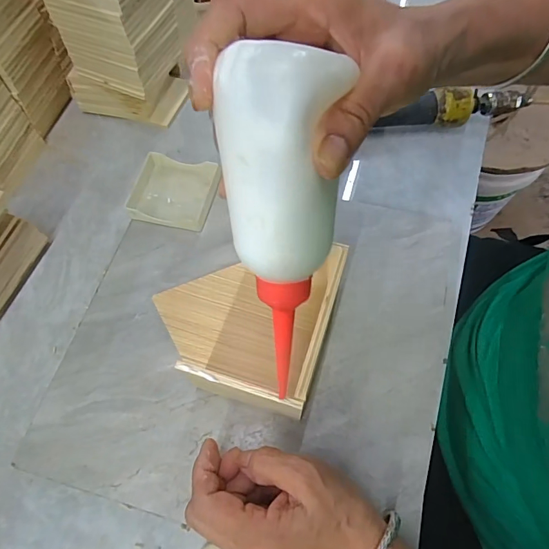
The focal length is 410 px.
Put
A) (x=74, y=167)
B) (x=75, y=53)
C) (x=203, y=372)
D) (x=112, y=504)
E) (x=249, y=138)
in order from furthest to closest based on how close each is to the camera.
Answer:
(x=74, y=167), (x=75, y=53), (x=112, y=504), (x=203, y=372), (x=249, y=138)

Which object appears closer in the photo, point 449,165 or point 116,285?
point 116,285

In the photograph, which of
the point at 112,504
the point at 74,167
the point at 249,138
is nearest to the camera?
the point at 249,138

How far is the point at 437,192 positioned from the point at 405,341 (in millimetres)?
166

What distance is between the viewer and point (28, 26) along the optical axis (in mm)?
390

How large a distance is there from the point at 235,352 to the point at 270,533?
0.141 metres

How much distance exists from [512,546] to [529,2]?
0.354 metres

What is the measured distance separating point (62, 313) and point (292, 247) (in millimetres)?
279

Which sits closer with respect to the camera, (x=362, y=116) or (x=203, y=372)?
(x=362, y=116)

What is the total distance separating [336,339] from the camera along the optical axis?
1.124 ft

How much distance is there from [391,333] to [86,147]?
1.240ft

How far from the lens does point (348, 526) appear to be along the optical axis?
23.4 cm

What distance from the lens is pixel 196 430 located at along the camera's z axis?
31.5cm

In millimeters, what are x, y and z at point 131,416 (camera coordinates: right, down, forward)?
(-112, 112, 321)

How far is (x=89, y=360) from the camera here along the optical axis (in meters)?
0.342

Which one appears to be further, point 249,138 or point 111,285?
point 111,285

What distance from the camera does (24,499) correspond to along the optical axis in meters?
0.307

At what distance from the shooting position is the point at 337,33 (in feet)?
0.567

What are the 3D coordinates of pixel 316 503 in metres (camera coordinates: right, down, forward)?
(0.024, 0.131, 0.234)

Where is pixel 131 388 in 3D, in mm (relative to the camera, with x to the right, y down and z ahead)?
(-117, 93, 332)

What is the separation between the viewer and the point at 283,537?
0.737ft

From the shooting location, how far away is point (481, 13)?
0.210 m

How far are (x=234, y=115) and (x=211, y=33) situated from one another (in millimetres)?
35
